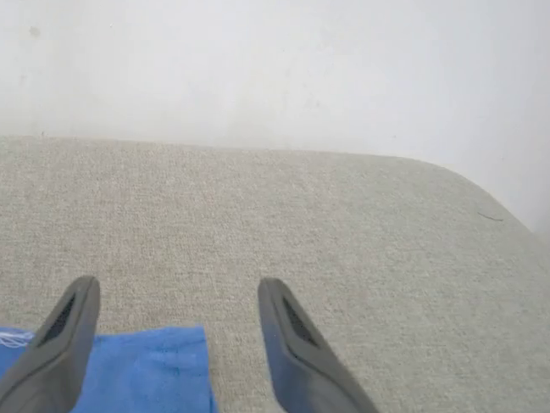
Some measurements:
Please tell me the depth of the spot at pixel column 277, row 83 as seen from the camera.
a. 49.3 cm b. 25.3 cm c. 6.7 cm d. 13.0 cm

a.

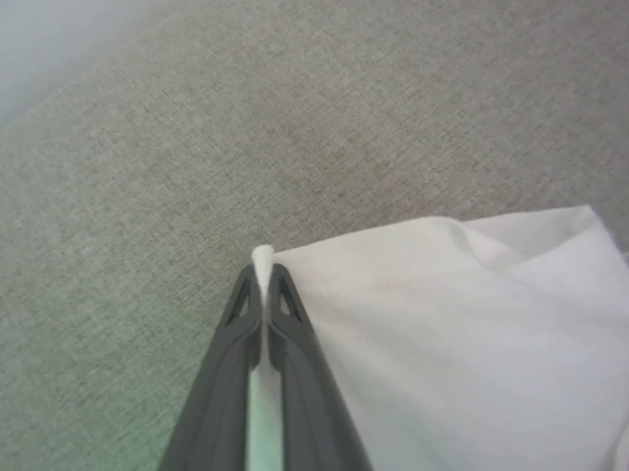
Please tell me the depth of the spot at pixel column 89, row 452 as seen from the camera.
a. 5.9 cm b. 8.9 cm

b.

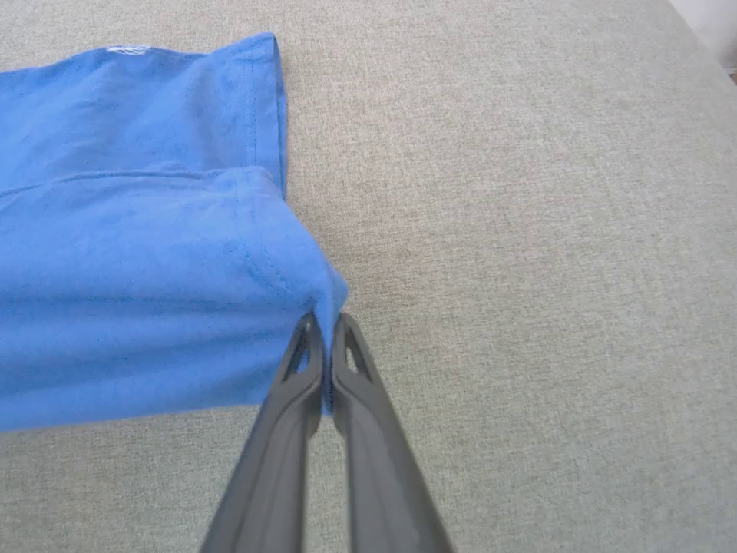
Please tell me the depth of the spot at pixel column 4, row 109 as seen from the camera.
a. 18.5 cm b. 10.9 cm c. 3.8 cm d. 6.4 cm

a.

